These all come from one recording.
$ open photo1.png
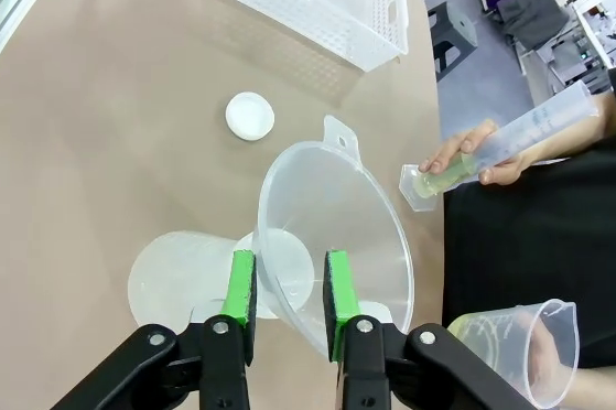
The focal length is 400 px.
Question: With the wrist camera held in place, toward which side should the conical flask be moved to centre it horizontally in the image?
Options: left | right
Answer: right

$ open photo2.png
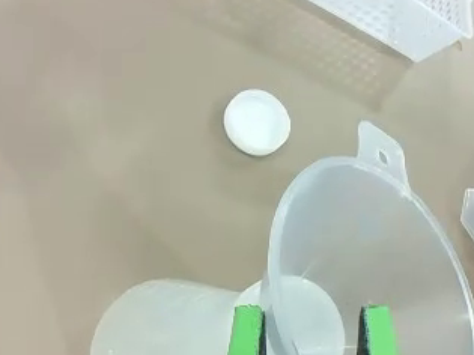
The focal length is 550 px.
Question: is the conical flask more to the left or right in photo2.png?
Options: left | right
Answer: left

